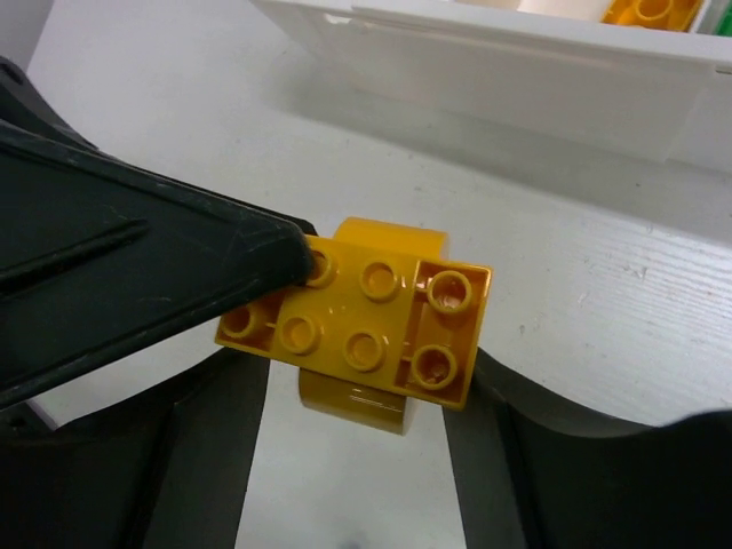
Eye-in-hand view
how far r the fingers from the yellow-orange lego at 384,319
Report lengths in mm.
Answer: 49
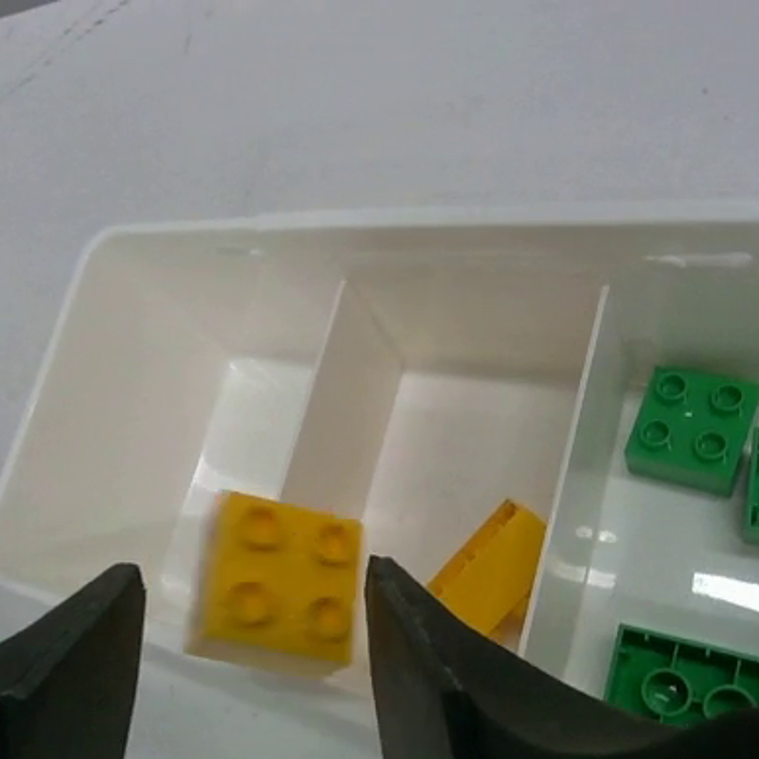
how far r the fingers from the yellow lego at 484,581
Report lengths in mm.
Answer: 115
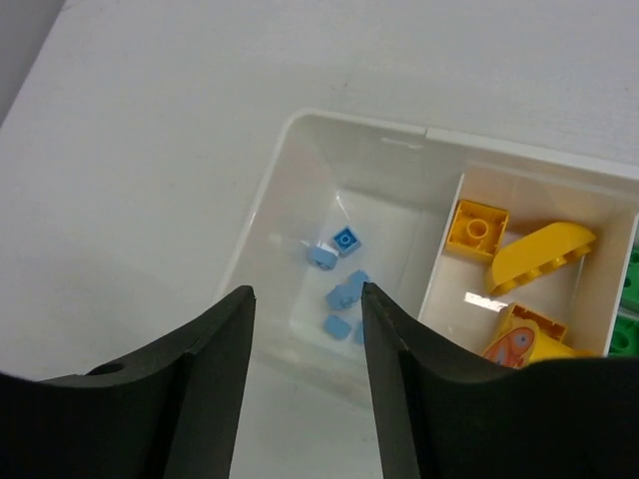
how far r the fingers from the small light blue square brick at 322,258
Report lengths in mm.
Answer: 140
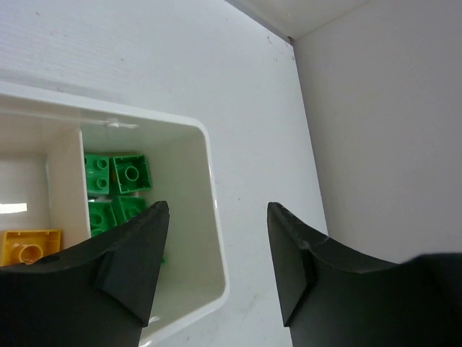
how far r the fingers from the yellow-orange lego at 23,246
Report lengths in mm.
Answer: 132
